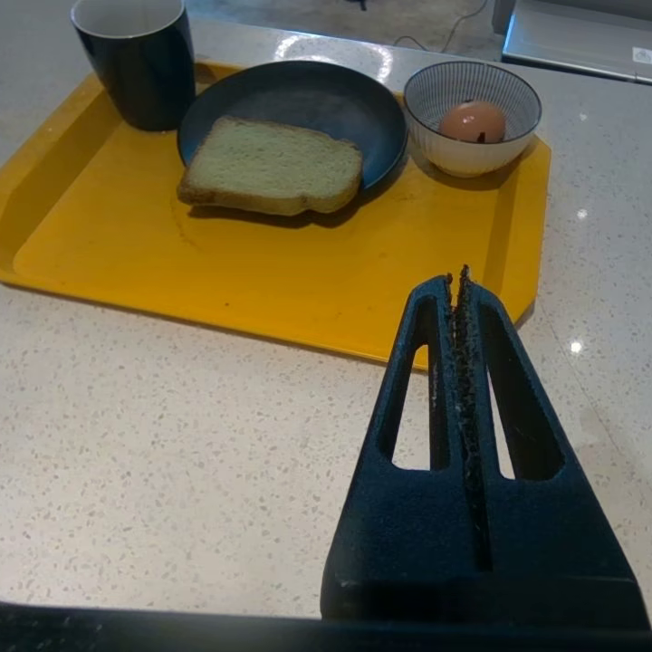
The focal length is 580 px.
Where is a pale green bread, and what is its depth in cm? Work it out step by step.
Pixel: (273, 168)
Edge pixels: (193, 158), (360, 178)
Size in the image = √((360 − 193)² + (178 − 158)²) = 168 px
Actual size ≈ 13.7 cm
Distance = focal length × actual size ÷ size in the image = 580 × 13.7 ÷ 168 = 47.3 cm
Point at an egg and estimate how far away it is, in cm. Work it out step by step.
Pixel: (475, 119)
Edge pixels: (442, 118), (505, 123)
Size in the image = √((505 − 442)² + (123 − 118)²) = 63 px
Actual size ≈ 5.4 cm
Distance = focal length × actual size ÷ size in the image = 580 × 5.4 ÷ 63 = 49.7 cm
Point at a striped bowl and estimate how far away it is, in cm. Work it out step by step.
Pixel: (455, 82)
Edge pixels: (409, 128), (540, 104)
Size in the image = √((540 − 409)² + (128 − 104)²) = 133 px
Actual size ≈ 11.3 cm
Distance = focal length × actual size ÷ size in the image = 580 × 11.3 ÷ 133 = 49.3 cm
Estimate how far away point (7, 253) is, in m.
0.44
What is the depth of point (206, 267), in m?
0.44
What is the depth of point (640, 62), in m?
1.64
